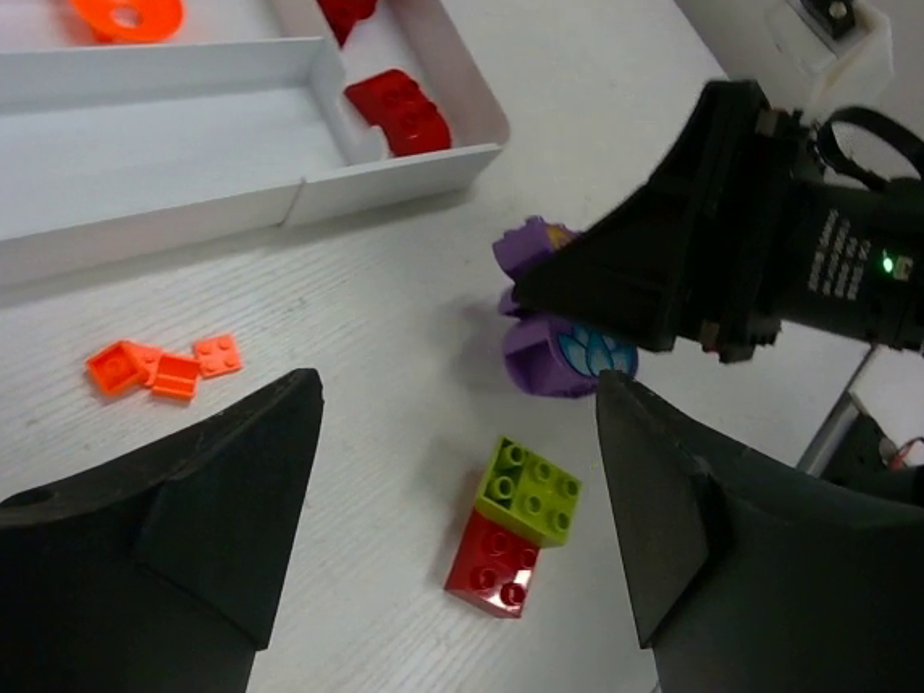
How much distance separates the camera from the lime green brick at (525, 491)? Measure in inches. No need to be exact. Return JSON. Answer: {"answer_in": 11}
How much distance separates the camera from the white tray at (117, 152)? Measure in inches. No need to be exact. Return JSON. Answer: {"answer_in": 11}
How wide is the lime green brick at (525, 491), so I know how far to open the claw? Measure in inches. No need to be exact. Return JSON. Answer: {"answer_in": 2}
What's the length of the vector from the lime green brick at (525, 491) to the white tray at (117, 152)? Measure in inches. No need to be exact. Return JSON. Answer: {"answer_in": 9}
